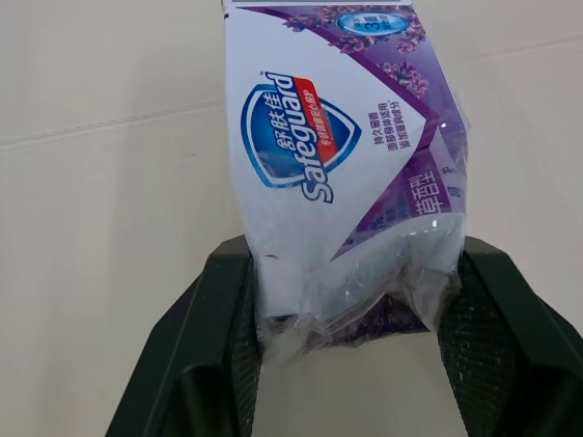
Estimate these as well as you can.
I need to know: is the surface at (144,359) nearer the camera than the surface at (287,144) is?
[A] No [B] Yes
[B]
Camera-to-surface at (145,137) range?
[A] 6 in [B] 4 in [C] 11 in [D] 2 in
[A]
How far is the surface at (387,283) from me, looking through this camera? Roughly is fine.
3 in.
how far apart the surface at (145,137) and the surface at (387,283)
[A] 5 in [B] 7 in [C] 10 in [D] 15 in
[A]
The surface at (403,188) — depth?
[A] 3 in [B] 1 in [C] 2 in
[A]
